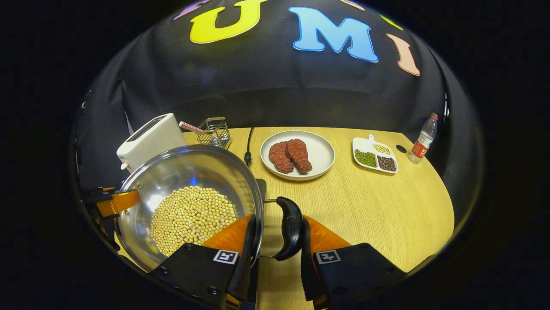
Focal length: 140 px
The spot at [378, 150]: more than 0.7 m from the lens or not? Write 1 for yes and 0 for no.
0
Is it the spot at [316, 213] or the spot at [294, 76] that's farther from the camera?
spot at [294, 76]
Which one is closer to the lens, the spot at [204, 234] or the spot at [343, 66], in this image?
spot at [204, 234]
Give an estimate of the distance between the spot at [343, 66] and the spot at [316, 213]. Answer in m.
0.548
